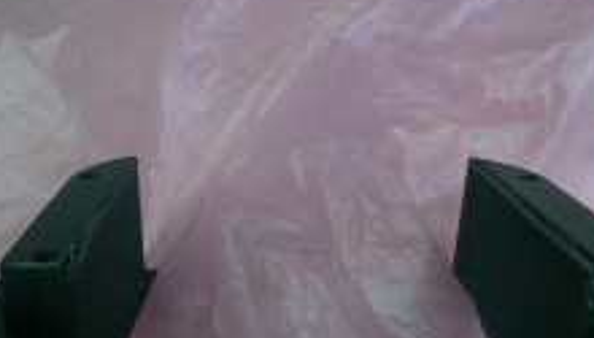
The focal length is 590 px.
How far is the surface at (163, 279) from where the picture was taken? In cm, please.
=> 10.0 cm
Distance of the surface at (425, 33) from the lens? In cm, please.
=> 13.6 cm
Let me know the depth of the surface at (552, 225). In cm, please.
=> 8.2 cm
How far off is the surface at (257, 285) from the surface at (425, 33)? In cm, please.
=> 7.2 cm
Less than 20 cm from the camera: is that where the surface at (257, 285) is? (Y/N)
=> Y
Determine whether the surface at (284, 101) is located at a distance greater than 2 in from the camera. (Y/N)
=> Y
